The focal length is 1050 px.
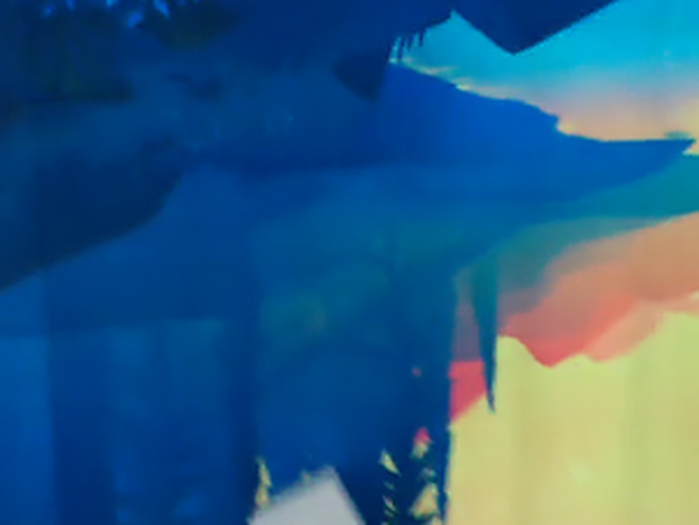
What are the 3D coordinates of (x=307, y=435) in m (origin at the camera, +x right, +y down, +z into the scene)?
(-0.015, 0.060, 0.361)

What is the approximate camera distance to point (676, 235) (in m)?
0.368

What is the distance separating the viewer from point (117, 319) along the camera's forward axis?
0.362 m

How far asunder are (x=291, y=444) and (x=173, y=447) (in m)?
0.040

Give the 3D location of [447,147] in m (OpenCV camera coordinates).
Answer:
(0.034, -0.040, 0.368)

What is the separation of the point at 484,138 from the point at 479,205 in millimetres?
24

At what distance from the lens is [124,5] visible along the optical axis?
1.210 feet

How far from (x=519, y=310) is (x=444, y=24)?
10.3cm

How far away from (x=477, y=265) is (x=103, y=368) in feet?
0.438

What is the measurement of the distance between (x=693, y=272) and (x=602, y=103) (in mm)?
68

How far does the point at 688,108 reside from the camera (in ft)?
1.216

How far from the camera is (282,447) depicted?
361 millimetres

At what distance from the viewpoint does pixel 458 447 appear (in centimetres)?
36.2

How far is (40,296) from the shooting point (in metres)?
0.361

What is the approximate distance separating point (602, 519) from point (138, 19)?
9.31 inches

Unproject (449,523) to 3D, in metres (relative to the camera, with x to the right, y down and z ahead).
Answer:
(0.035, 0.091, 0.361)

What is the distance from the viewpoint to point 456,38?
1.215 ft

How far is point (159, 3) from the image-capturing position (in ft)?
1.211
